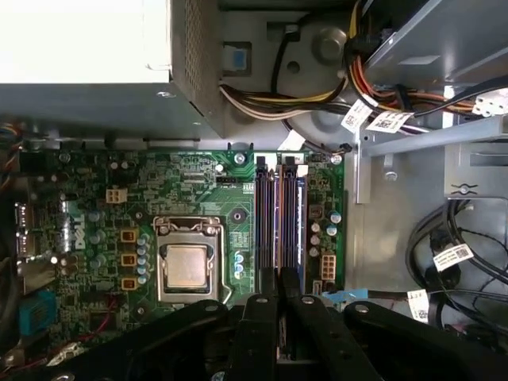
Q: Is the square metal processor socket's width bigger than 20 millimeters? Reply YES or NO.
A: YES.
